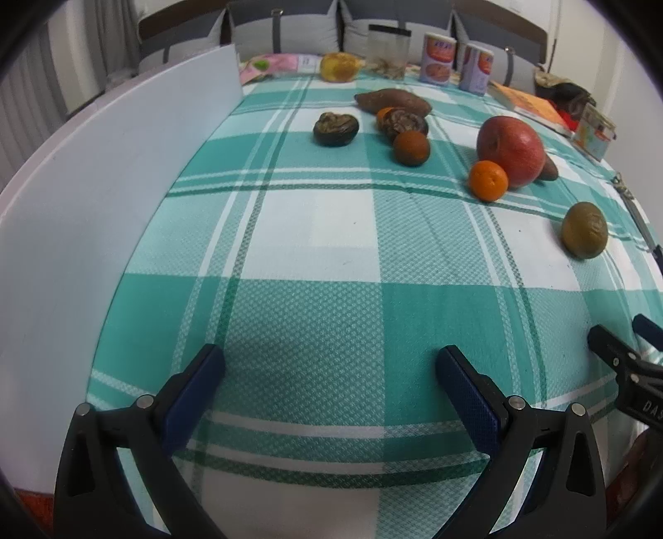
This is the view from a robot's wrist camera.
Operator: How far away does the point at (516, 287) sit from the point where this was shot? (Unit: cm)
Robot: 12.8
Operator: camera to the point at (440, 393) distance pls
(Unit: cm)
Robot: 9.9
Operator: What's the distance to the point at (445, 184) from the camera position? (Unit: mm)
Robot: 181
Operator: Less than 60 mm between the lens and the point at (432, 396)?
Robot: No.
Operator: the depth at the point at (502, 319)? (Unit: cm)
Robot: 11.7
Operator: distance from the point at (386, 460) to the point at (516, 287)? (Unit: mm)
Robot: 123
